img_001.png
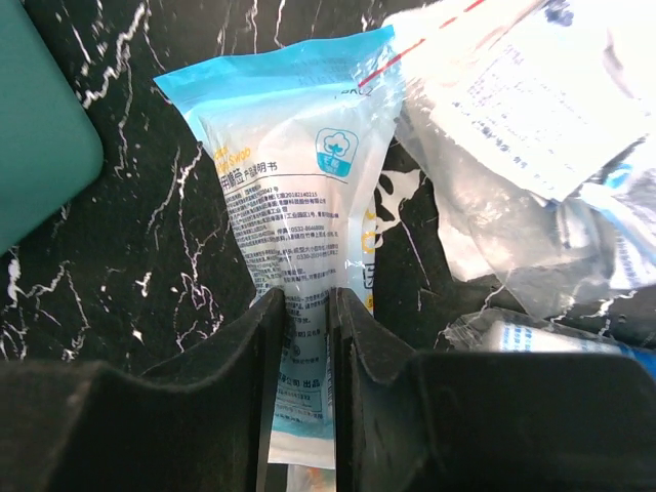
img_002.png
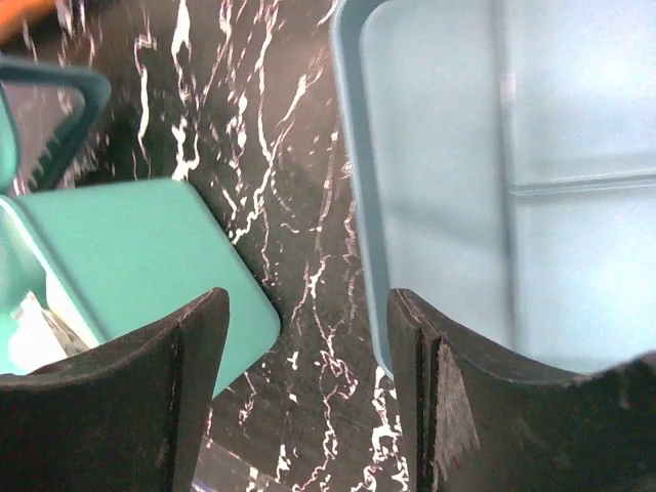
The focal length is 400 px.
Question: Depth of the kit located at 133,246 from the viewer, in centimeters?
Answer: 23.0 cm

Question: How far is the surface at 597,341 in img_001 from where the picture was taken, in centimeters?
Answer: 15.2 cm

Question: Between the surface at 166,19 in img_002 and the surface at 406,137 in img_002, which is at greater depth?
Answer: the surface at 166,19 in img_002

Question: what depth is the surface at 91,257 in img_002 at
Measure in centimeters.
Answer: 20.8 cm

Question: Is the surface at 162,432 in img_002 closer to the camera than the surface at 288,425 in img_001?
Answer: yes

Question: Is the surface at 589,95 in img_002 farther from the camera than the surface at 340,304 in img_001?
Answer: yes

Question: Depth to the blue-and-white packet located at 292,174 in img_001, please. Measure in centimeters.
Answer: 14.0 cm

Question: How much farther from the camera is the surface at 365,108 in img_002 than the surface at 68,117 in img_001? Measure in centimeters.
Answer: 4.4 cm

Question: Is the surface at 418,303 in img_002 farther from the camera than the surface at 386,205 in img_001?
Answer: no

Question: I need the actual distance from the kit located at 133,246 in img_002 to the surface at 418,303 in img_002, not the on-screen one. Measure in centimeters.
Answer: 17.7 cm

